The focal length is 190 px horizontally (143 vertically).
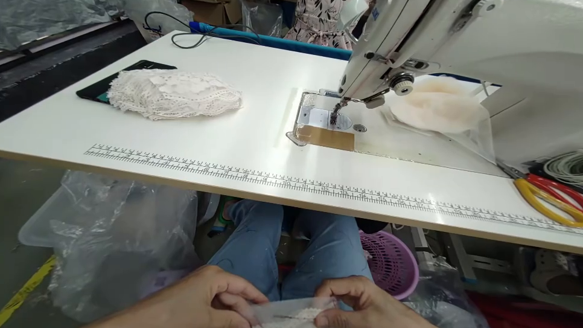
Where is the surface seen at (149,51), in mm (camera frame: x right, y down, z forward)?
(-300, -316, 369)

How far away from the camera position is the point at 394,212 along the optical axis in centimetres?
25.0

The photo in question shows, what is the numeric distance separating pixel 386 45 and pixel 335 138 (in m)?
0.16

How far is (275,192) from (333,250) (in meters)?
0.28

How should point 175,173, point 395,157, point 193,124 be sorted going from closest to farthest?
point 175,173
point 193,124
point 395,157

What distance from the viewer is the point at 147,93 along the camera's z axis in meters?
0.24

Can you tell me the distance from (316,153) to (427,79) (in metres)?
0.32

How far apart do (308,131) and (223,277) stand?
273 millimetres

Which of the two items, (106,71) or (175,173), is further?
(106,71)

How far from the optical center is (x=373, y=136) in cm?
33.7

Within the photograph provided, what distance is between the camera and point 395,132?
350 mm

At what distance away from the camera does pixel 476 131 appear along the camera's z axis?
363 millimetres

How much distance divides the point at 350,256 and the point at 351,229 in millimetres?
67

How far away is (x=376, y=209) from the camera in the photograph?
0.25 metres

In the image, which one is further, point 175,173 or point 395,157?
point 395,157

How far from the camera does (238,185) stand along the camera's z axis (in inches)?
9.11

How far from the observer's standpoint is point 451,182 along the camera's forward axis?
1.001 feet

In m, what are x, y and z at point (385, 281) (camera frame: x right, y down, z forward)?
(0.387, 0.651, 0.838)

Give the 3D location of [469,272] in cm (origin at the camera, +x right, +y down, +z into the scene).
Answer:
(83.7, 68.0, 98.1)

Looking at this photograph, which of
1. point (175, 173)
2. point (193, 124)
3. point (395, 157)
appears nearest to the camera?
point (175, 173)

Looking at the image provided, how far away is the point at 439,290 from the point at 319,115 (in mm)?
1054

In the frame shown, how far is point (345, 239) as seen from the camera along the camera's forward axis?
1.367 feet
